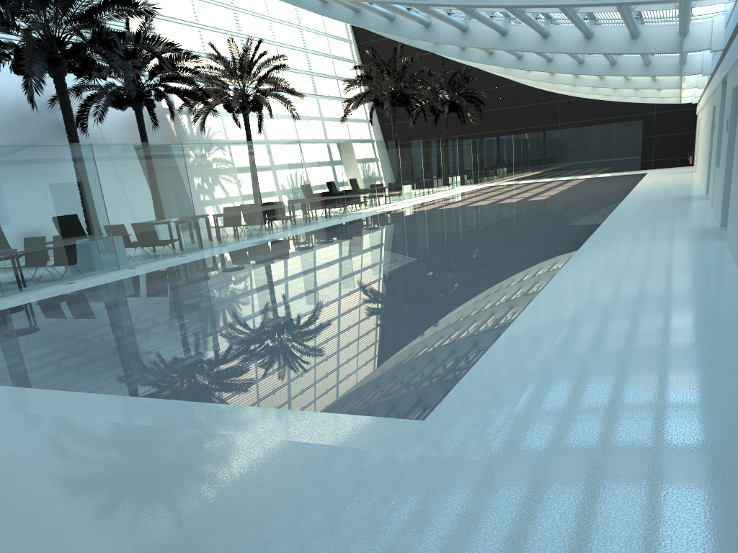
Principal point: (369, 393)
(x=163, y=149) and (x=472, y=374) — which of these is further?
(x=163, y=149)

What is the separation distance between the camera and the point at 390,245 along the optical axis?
45.2ft

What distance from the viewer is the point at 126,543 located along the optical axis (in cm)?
303

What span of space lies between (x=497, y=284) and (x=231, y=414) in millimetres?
4995

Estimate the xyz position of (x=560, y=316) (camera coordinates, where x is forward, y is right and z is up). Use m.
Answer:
(6.44, 1.96, 0.79)

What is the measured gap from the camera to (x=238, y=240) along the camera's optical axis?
1775 centimetres

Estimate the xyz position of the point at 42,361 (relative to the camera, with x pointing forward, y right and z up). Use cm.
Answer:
(687, -357, 35)

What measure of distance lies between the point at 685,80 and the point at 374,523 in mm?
26591

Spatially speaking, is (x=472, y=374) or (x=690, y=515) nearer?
(x=690, y=515)

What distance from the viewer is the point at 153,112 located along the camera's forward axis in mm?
21642

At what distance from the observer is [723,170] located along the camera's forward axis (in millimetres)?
11429

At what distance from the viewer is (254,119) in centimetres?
2935

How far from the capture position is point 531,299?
743 cm

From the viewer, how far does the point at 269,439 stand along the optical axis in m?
4.08

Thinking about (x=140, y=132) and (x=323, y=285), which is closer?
(x=323, y=285)

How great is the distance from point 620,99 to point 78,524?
1539 inches

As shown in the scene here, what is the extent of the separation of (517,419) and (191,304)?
651 centimetres

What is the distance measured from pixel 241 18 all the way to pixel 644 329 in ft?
101

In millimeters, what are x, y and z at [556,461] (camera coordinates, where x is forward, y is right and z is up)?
(3403, 1013, -372)

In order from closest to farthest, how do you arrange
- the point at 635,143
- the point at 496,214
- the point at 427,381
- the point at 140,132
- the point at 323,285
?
the point at 427,381 < the point at 323,285 < the point at 496,214 < the point at 140,132 < the point at 635,143

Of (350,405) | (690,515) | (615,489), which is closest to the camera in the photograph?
(690,515)

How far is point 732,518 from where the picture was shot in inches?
108

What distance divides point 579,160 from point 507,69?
39.8ft
